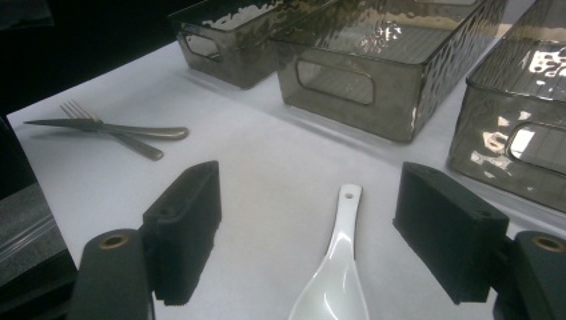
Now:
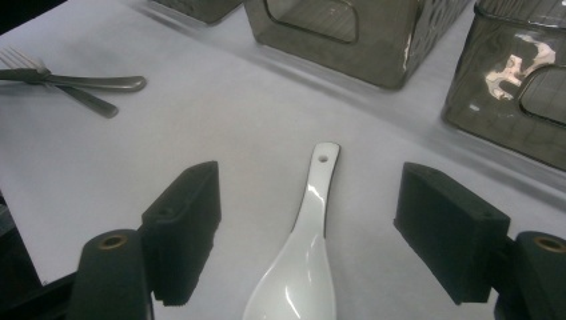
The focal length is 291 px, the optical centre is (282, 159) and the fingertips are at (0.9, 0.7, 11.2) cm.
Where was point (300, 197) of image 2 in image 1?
[331, 227]
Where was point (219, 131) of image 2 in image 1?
[254, 173]
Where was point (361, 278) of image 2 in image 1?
[389, 297]
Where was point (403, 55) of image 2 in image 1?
[412, 116]
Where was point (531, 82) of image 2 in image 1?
[516, 135]
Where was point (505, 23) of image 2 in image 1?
[491, 92]
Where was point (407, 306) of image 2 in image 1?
out of view
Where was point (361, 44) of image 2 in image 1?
[376, 106]
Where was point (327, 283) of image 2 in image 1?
[361, 298]
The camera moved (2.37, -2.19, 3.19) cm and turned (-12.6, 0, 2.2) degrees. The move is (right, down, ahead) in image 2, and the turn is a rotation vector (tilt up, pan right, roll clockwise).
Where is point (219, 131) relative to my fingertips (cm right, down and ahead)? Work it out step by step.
In image 1: (254, 173)
Lens distortion: small
With the camera's turn undone = (254, 173) rotated by (12.6, 0, -2.2) degrees = (253, 110)
Shift in x = 253 - 219 = 34 px
Pixels from centre = 253 - 282 = -29 px
Depth = (focal length · move right - pixels from centre · move ahead) / shift = (291 · 2.37 - (-29) · 3.19) / 34 = (689.67 - (-92.51)) / 34 = 782.18 / 34 = 23.0 cm
Right of the camera = (x - centre x) · depth / focal length = (219 - 282) · 23.0 / 291 = -5.0 cm
Down from the camera = (y - centre y) · depth / focal length = (131 - 159) · 23.0 / 291 = -2.2 cm
Offset = (right, down, depth) - fingertips = (-5.0, -2.2, 23.0) - (0.9, 0.7, 11.2) = (-5.9, -2.9, 11.8) cm
Between the fingers? no
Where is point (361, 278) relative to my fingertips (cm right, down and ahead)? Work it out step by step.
In image 1: (389, 297)
Lens distortion: small
With the camera's turn undone = (389, 297) rotated by (12.6, 0, -2.2) degrees = (385, 221)
Shift in y = 221 - 278 = -57 px
Pixels from centre = 221 - 159 = 62 px
Depth = (focal length · move down - pixels from centre · move ahead) / shift = (291 · (-2.19) - 62 · 3.19) / (-57) = (-637.29 - 197.78) / (-57) = -835.07 / (-57) = 14.7 cm
Right of the camera = (x - centre x) · depth / focal length = (361 - 282) · 14.7 / 291 = 4.0 cm
Down from the camera = (y - centre y) · depth / focal length = (278 - 159) · 14.7 / 291 = 6.0 cm
Offset = (right, down, depth) - fingertips = (4.0, 6.0, 14.7) - (0.9, 0.7, 11.2) = (3.1, 5.3, 3.5) cm
Between the fingers? no
